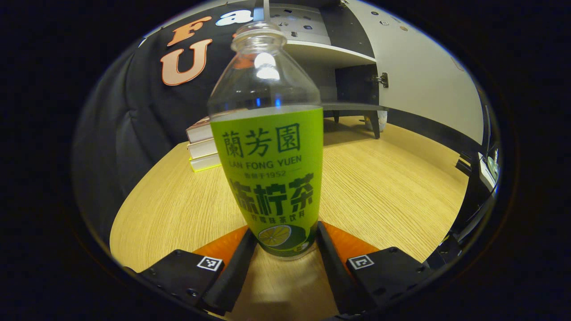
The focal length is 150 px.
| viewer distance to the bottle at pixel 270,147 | 0.064 m |
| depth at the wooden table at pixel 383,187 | 0.198 m |
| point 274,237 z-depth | 0.093 m |
